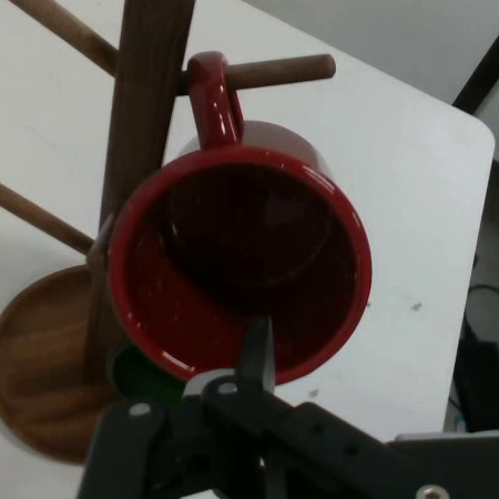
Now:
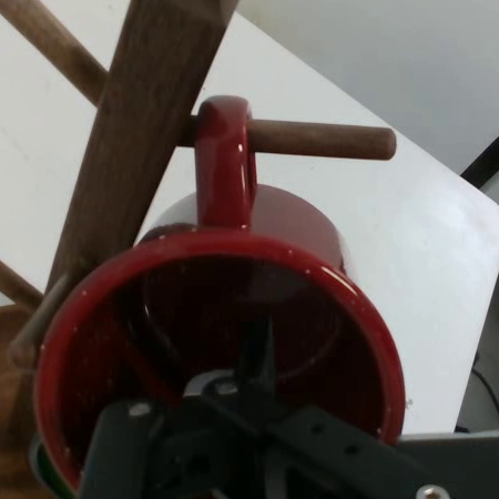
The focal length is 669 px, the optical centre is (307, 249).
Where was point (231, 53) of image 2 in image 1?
[212, 24]
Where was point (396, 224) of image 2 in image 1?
[387, 154]
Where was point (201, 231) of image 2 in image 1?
[203, 152]
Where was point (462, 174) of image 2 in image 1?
[453, 103]
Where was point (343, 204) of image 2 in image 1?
[335, 144]
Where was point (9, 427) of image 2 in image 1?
[85, 363]
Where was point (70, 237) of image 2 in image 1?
[110, 183]
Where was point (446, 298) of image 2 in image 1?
[441, 212]
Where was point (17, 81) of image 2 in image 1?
[30, 82]
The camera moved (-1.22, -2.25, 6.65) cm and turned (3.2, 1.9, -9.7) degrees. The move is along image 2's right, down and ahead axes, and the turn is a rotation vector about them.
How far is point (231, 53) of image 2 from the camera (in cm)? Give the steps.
In image 1: (212, 24)
Lens distortion: small
Corrected for the turn = (212, 24) rotated by (-3.2, -1.9, 9.7) degrees = (227, 49)
Disparity in x = 227 − 231 = -4 px, too small to triangulate
Depth ≈ 62.9 cm
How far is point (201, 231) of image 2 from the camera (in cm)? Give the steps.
In image 1: (203, 152)
Lens distortion: small
Corrected for the turn = (203, 152) rotated by (-3.2, -1.9, 9.7) degrees = (196, 171)
Disparity in y = 171 − 231 = -60 px
Pixels from centre = 171 − 249 = -78 px
Depth = (focal length × move down − pixels from centre × move ahead) / disparity = (669 × (-2.25) − (-78) × 6.65) / (-60) = (-1505.25 − (-518.7)) / (-60) = -986.55 / (-60) = 16.4 cm
